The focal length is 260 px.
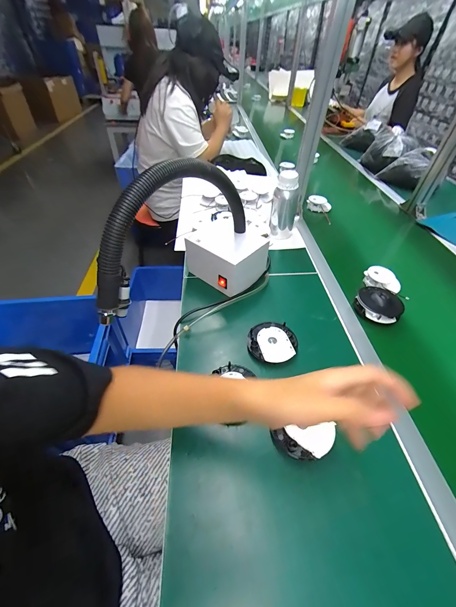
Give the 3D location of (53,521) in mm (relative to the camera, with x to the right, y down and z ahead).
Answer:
(-264, 331, 392)

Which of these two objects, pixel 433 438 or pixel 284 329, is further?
pixel 433 438

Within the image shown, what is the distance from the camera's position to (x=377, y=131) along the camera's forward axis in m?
1.380

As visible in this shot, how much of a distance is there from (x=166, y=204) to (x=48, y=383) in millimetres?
1125

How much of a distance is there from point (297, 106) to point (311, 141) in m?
1.992

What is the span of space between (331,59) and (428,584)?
98.7 centimetres

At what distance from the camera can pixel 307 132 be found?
2.435 ft

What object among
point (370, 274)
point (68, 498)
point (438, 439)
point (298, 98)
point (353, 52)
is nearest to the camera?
point (68, 498)

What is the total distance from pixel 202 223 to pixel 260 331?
0.419m

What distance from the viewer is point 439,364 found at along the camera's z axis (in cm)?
76.1

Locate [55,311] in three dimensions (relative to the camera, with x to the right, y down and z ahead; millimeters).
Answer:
(-560, 25, 839)

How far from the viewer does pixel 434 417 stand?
74.7 centimetres

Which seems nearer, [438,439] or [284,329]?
[284,329]

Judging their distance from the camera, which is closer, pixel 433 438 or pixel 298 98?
pixel 433 438

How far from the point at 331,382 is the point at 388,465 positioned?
0.254 m

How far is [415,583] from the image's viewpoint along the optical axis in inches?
11.97

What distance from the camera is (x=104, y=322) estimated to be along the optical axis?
1.272ft

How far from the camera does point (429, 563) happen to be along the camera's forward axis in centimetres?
31.3

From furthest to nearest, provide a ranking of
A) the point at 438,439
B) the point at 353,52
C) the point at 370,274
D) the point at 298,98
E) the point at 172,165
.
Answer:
the point at 298,98 → the point at 353,52 → the point at 438,439 → the point at 370,274 → the point at 172,165

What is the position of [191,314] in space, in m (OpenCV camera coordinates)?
(-0.079, 0.023, 0.561)

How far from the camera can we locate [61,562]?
36.0 cm

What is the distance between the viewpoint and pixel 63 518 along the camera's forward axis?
1.309 feet

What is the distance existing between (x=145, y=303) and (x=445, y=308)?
1346 mm
